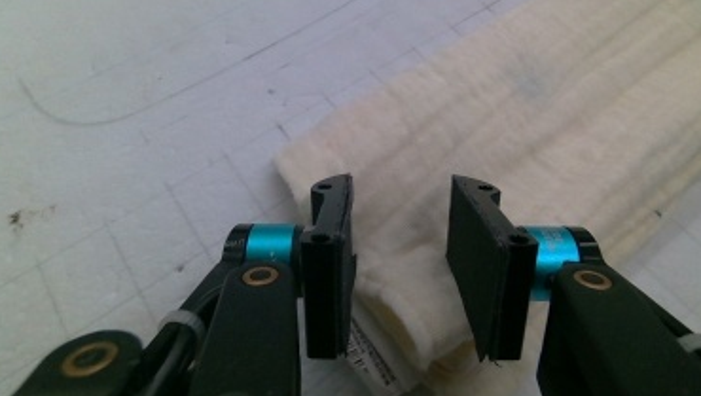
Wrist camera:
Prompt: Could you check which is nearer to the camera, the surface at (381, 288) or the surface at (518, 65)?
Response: the surface at (381, 288)

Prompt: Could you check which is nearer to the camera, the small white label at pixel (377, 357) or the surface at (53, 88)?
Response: the small white label at pixel (377, 357)

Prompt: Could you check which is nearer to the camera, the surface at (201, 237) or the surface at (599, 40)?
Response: the surface at (201, 237)

